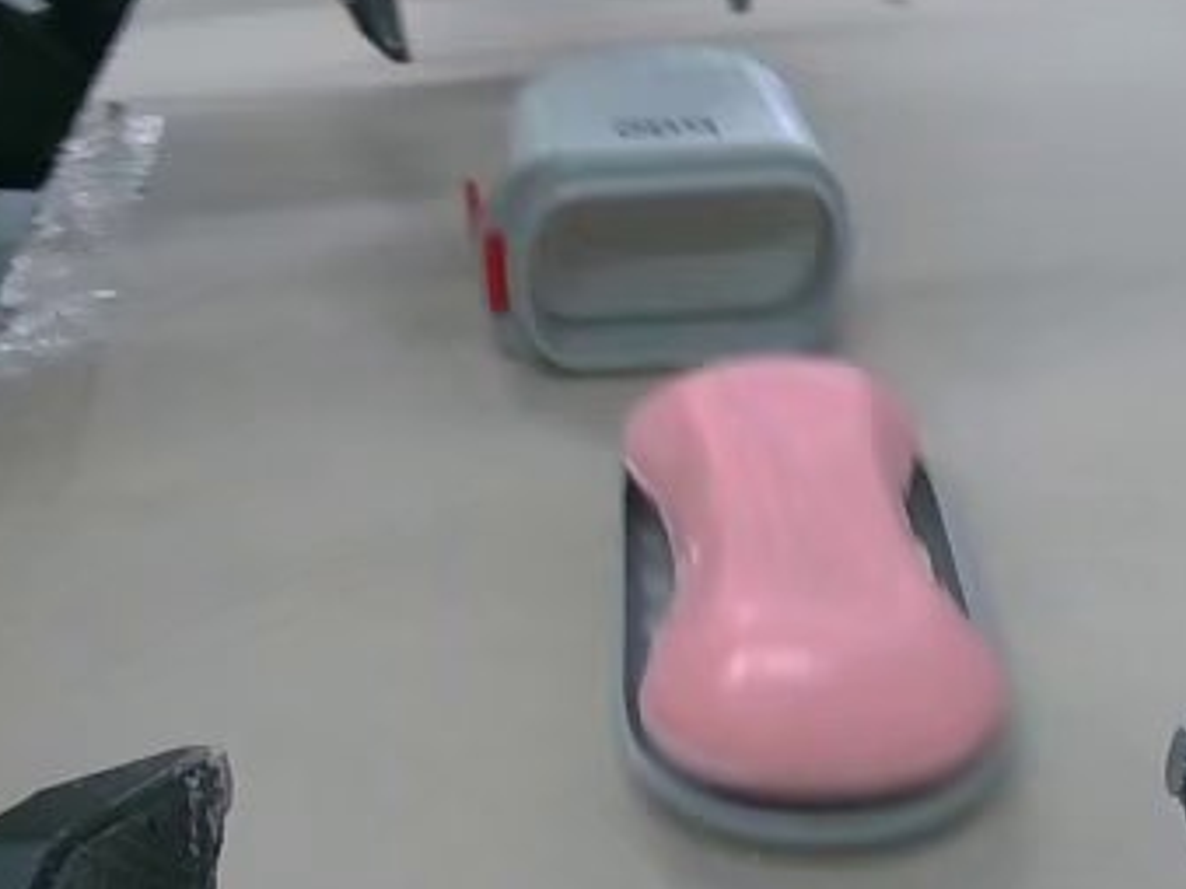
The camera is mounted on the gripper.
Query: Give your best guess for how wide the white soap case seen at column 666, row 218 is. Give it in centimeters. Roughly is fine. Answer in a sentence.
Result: To grasp the white soap case seen at column 666, row 218, the gripper must open about 7 cm.
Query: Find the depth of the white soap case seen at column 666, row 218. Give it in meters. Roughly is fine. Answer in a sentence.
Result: The camera sees the white soap case seen at column 666, row 218 at a depth of 0.26 m.
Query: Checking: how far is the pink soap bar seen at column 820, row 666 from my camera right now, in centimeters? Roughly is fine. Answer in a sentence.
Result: Relative to the camera, the pink soap bar seen at column 820, row 666 sits at a depth of 18 cm.
